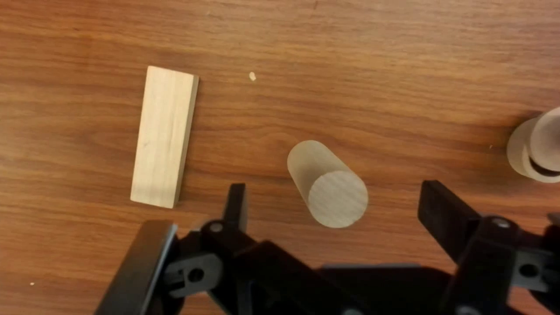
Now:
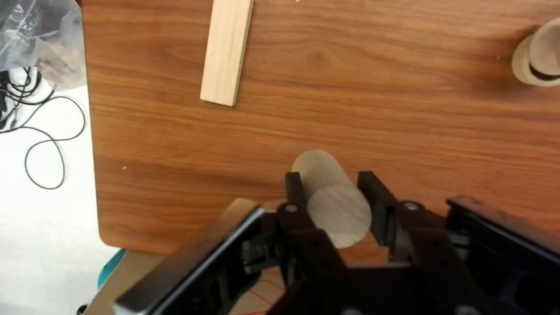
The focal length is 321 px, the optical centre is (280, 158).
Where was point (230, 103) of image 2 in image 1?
[170, 202]
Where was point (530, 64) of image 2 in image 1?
[530, 158]
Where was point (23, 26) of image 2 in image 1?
out of view
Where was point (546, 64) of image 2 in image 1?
[551, 159]
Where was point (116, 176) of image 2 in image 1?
[20, 295]
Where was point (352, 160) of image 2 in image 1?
hidden
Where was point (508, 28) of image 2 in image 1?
[499, 114]
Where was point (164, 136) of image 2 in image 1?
[86, 242]
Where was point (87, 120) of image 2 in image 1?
hidden
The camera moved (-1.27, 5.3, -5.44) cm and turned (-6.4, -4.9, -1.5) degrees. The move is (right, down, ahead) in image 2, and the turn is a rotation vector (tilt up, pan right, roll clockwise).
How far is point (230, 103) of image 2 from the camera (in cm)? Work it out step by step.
In image 1: (170, 202)
Lens distortion: small
With the camera's turn undone = (170, 202) rotated by (6.4, 4.9, 1.5) degrees = (200, 163)
Shift in y = 163 - 103 = 60 px
Pixels from centre = 163 - 158 = 5 px
Depth = (focal length * move down - pixels from centre * move ahead) / shift = (321 * 5.3 - 5 * (-5.44)) / 60 = (1701.3 - (-27.2)) / 60 = 1728.5 / 60 = 28.8 cm
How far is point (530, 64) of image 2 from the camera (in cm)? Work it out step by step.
In image 1: (530, 158)
Lens distortion: small
With the camera's turn undone = (530, 158) rotated by (6.4, 4.9, 1.5) degrees = (579, 128)
Shift in y = 128 - 64 = 64 px
Pixels from centre = 128 - 158 = -30 px
Depth = (focal length * move down - pixels from centre * move ahead) / shift = (321 * 5.3 - (-30) * (-5.44)) / 64 = (1701.3 - 163.2) / 64 = 1538.1 / 64 = 24.0 cm
